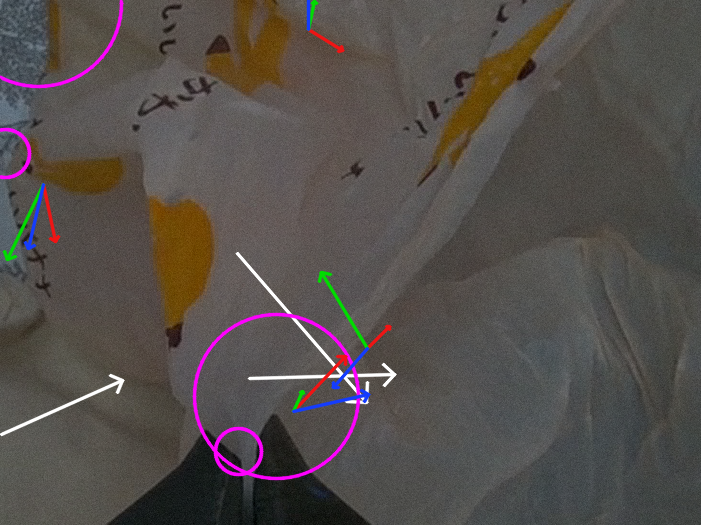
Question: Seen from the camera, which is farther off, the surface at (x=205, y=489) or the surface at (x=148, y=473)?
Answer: The surface at (x=148, y=473) is more distant.

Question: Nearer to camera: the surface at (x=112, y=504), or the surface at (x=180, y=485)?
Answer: I'd say the surface at (x=180, y=485).

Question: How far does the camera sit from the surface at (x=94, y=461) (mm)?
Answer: The surface at (x=94, y=461) sits about 271 mm away.

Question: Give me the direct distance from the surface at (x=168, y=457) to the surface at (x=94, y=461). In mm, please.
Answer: Somewhere around 34 mm.

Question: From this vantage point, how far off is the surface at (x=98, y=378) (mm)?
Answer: Around 329 mm.

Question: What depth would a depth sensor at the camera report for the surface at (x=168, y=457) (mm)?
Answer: Depth: 296 mm.

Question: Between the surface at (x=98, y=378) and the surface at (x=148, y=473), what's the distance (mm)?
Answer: ~68 mm

